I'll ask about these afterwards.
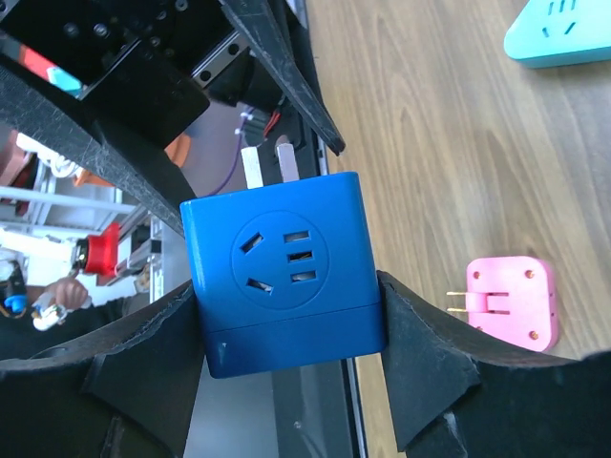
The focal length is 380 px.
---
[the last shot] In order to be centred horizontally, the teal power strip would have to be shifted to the left.
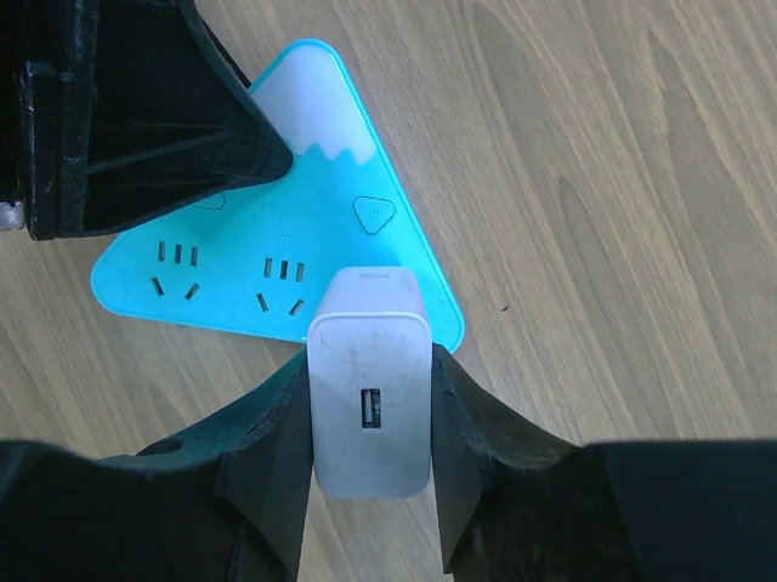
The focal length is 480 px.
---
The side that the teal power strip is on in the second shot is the left.
